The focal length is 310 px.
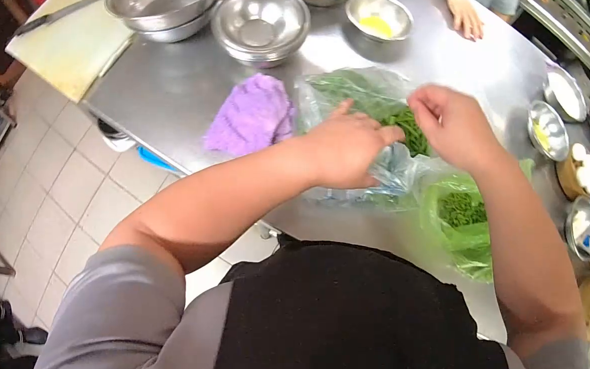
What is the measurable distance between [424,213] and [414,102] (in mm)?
218

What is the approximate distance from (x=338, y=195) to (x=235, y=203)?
17.9 cm

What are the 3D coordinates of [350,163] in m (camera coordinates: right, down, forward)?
(0.064, -0.024, 0.352)

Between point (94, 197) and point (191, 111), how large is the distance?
0.999m

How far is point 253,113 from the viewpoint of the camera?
510mm

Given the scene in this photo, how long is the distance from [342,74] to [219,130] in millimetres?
231

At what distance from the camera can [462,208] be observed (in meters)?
0.501

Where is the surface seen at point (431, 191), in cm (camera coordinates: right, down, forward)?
(23.6, 1.2, 49.8)

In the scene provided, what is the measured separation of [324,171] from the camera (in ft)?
1.106

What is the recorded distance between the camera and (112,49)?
54.2cm

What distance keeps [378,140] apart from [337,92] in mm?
159

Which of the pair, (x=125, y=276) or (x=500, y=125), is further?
(x=500, y=125)

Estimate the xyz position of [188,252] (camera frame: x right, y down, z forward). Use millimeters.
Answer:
(-101, 65, 276)

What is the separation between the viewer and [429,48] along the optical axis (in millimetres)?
647

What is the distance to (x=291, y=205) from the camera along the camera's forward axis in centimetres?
57.2

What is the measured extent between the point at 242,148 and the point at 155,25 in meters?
0.295

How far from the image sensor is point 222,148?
509 millimetres

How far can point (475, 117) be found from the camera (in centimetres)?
29.5

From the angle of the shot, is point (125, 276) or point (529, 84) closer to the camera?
point (125, 276)

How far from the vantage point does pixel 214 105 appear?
2.120 ft
